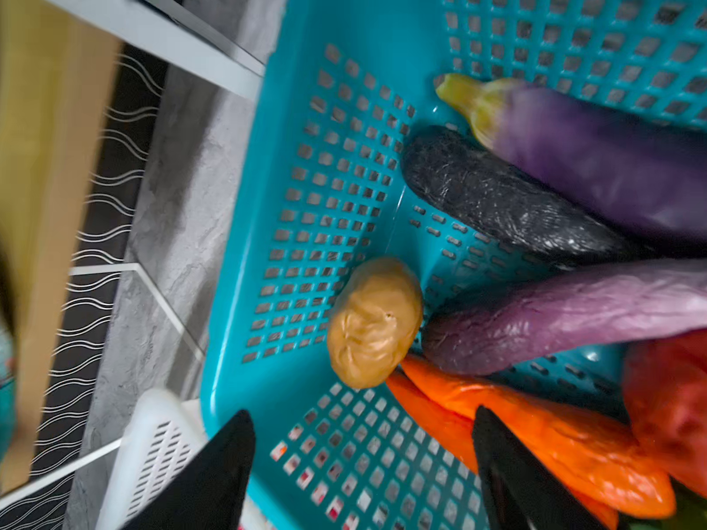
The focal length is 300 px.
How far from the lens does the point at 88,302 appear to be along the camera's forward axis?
1.543 ft

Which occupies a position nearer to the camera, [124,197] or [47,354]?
[47,354]

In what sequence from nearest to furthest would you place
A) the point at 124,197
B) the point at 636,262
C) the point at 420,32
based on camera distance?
the point at 636,262 → the point at 420,32 → the point at 124,197

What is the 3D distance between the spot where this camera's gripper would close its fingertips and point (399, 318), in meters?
0.07

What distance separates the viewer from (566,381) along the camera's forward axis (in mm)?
172

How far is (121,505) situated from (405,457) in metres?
0.25

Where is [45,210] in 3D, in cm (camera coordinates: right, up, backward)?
(-12.1, 2.0, -12.1)

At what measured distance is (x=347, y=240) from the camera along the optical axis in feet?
0.64

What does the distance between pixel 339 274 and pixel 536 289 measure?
119mm

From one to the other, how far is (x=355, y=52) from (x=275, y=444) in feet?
0.66

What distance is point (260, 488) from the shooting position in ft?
0.52

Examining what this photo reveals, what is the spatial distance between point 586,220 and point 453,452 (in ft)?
0.49

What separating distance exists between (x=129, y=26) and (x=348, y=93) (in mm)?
87

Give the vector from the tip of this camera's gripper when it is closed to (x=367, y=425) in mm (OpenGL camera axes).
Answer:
(7, -51, -104)

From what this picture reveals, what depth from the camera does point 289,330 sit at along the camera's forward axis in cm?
19.5

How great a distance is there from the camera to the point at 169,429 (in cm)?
24.4

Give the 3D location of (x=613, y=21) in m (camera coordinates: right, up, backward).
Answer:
(0.087, 0.077, -0.095)

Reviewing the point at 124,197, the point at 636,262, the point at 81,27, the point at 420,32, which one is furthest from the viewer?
the point at 124,197

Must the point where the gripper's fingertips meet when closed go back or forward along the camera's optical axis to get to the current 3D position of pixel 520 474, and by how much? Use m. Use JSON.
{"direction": "back", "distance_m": 0.026}

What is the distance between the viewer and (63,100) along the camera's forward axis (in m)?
0.10

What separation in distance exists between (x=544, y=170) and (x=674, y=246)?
58 millimetres

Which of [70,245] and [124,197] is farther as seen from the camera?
[124,197]

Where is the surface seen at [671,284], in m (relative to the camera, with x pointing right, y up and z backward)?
(0.121, -0.007, -0.108)

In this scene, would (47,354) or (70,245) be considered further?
(47,354)

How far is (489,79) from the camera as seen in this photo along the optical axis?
148mm

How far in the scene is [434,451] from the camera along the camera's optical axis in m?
0.20

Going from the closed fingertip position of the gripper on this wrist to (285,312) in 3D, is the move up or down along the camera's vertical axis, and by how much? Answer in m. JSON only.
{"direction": "up", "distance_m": 0.021}
